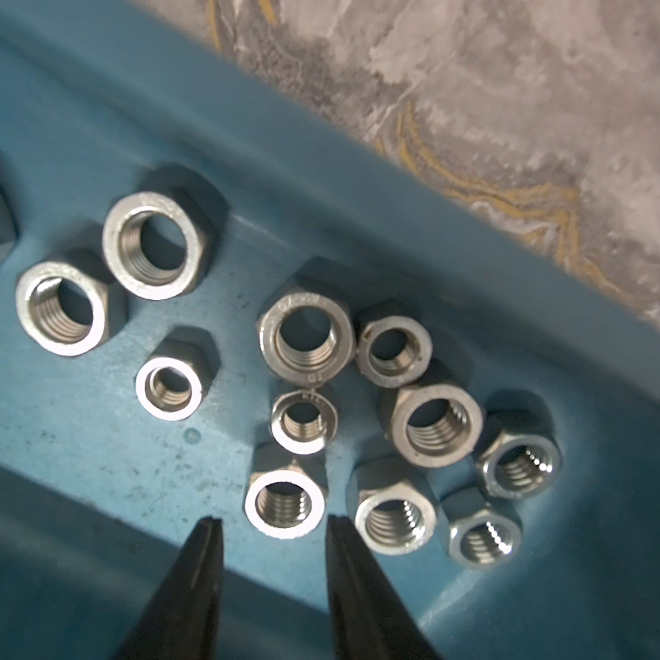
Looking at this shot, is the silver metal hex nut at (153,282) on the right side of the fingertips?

No.

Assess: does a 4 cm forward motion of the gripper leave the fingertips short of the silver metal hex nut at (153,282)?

No.

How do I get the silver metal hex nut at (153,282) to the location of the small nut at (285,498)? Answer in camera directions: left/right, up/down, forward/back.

Right: 3.4 cm, then down: 6.2 cm, then forward: 2.5 cm.

